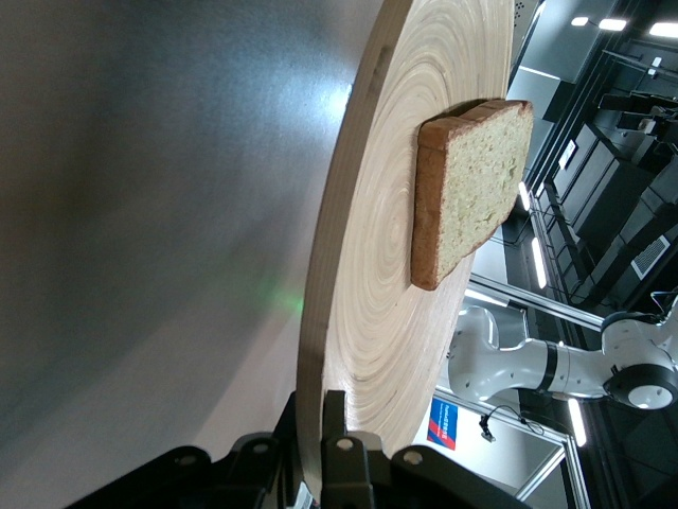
Tell me how far into the scene the bread at (471, 180) sits, measured from the camera. Answer: 20.4 centimetres
Estimate the distance that separates the bread at (471, 180) and the plate at (392, 287). Answer: 6.7 centimetres
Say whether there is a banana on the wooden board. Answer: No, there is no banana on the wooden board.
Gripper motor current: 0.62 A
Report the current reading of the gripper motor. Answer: The gripper motor current is 0.62 A.
Work out how far point (165, 424) is from the camera's viewpoint. Answer: 23.4 centimetres
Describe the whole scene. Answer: A black gripper is at the edge of a round, pale wooden board with a thick piece of bread on it. A smooth grey surface fills the left side of the view. On the right, a white robot arm, metal framing and bright ceiling lights are visible in an industrial-looking space.
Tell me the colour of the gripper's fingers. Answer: The gripper's fingers are black.
